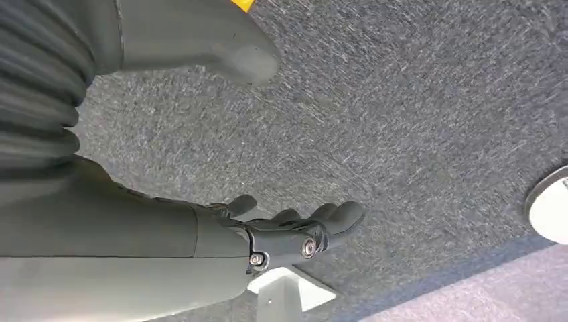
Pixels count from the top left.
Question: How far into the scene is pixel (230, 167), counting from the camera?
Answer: 83.4 cm.

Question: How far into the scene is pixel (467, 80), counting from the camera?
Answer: 58.9 cm.

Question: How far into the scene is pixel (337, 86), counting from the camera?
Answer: 64.3 cm.

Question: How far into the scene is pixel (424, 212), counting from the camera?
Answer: 80.4 cm.

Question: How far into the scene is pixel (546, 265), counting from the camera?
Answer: 84.9 cm.

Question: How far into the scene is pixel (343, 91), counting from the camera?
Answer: 64.7 cm.

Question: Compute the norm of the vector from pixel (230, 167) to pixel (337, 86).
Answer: 37.9 cm.

